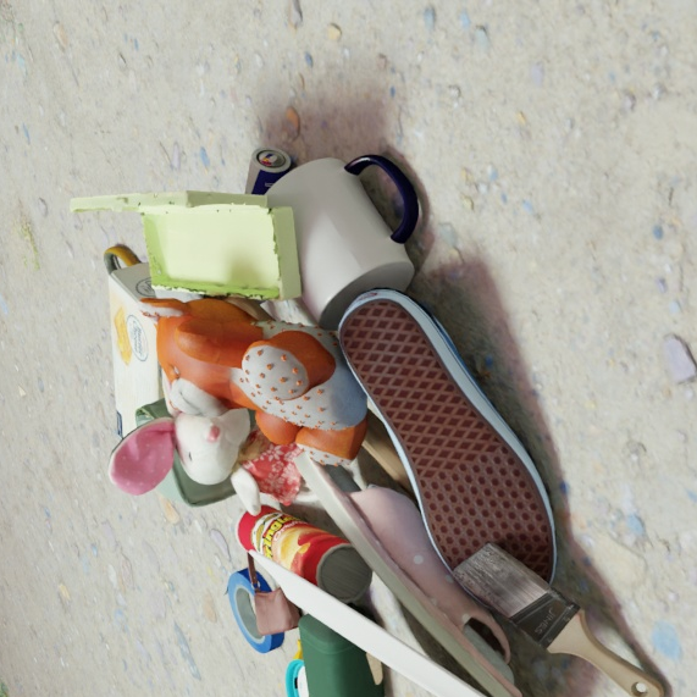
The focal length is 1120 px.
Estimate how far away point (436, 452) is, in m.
0.738
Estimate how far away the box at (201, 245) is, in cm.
83.3
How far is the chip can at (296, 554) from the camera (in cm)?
100.7
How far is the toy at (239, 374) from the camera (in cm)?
82.6
